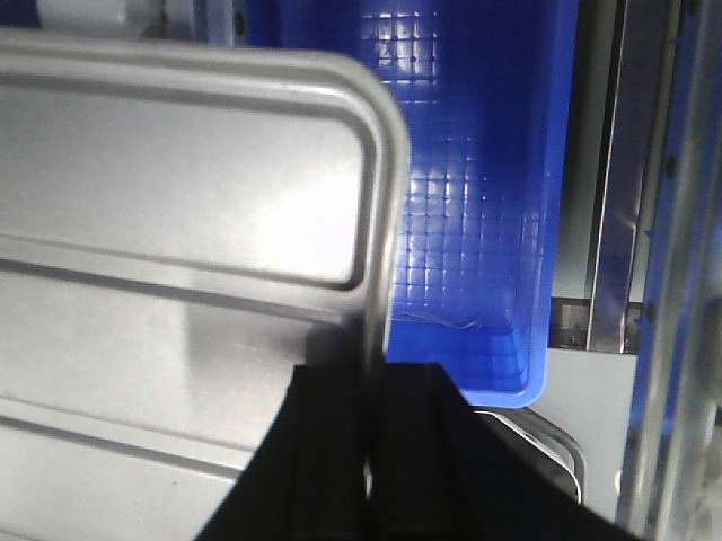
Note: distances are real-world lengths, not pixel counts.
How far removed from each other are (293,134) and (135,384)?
75 mm

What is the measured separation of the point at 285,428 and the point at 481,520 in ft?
0.120

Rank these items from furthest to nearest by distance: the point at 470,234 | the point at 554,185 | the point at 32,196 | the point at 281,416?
the point at 470,234
the point at 554,185
the point at 32,196
the point at 281,416

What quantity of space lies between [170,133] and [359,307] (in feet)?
0.181

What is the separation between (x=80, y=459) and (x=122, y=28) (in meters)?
0.117

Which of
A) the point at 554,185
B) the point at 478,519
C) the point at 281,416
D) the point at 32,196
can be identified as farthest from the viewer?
the point at 554,185

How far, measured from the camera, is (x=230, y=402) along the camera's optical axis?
135mm

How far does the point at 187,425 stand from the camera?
14.0 cm

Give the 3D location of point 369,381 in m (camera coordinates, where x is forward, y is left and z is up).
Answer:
(0.109, -0.002, -0.025)

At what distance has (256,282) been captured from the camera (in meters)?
0.125

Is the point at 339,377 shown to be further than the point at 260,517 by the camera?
Yes

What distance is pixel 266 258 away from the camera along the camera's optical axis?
123 mm

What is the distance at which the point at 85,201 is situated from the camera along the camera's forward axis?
0.425ft

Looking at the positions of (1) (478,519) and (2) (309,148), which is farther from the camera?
(2) (309,148)

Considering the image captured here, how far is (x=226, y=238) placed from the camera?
124 mm

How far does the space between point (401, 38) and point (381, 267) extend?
0.558 m

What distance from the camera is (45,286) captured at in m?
0.138

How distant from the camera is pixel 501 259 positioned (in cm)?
64.0

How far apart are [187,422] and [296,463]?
66 mm

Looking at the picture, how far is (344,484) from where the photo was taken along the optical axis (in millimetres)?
78

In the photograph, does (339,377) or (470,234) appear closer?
(339,377)

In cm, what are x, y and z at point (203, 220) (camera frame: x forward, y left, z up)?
(12.4, 3.5, 0.7)

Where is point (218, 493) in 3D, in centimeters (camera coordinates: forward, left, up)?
(14.4, 3.6, -6.2)
